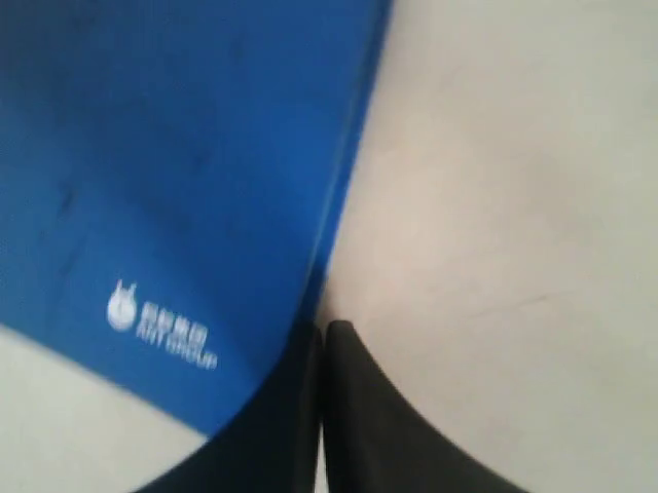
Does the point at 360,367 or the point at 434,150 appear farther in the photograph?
the point at 434,150

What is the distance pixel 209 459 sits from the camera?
2.58 inches

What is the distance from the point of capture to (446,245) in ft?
0.39

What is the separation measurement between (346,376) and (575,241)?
5.7 centimetres

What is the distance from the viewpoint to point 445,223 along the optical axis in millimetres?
118

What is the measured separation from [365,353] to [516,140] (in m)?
0.06

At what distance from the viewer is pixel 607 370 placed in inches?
4.15

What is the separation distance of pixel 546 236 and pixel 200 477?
0.274 feet

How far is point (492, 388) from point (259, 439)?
0.210 ft

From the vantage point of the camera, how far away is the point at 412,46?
12.0cm

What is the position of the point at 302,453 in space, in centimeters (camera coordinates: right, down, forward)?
(-0.3, 3.1, 7.0)

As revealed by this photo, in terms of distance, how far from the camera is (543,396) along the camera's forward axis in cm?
11.0

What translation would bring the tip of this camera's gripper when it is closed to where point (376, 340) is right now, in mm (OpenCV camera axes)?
(13, -3, 5)

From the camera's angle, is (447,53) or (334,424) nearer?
(334,424)

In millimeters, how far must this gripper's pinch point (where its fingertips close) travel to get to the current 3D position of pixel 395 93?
66

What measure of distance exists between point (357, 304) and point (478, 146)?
0.156 feet

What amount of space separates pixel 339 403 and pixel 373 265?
0.05 m

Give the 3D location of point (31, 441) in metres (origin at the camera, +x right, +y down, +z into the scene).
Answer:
(-0.098, 0.072, 0.170)

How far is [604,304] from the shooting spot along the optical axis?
10.5cm

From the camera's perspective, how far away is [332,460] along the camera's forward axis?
9.3 centimetres

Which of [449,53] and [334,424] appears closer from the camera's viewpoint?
[334,424]

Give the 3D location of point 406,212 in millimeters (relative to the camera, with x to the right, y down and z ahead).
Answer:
(19, -3, 121)

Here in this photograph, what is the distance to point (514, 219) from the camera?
0.11 m
